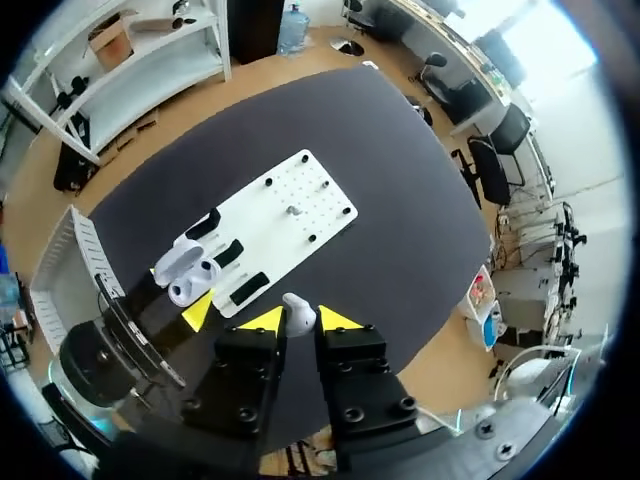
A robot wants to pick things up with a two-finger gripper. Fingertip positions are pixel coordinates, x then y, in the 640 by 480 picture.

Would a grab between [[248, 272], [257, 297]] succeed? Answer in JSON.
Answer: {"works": true}

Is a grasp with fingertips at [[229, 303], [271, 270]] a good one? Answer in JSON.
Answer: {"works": true}

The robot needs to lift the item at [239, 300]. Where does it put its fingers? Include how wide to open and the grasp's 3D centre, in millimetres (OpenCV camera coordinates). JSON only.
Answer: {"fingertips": [[242, 276], [258, 297]], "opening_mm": 42, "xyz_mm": [-91, 85, 321]}

